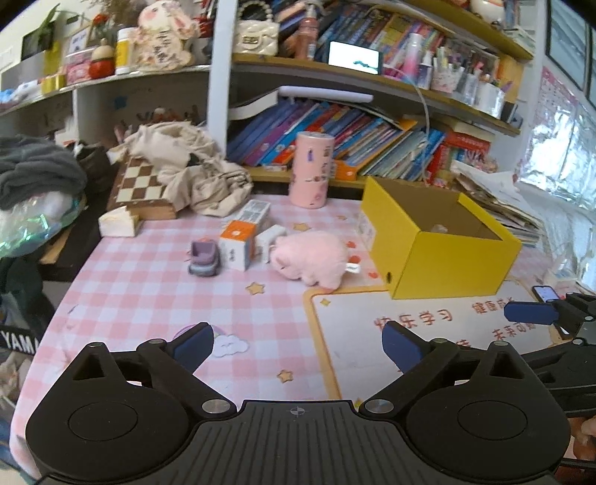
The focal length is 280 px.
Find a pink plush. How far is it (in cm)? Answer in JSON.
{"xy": [315, 256], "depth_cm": 36.9}
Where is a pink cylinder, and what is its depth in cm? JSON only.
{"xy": [311, 169], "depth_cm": 57.3}
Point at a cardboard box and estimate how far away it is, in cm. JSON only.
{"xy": [470, 260], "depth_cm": 37.3}
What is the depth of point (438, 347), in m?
0.090
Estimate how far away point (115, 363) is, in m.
0.070
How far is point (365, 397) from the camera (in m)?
0.266
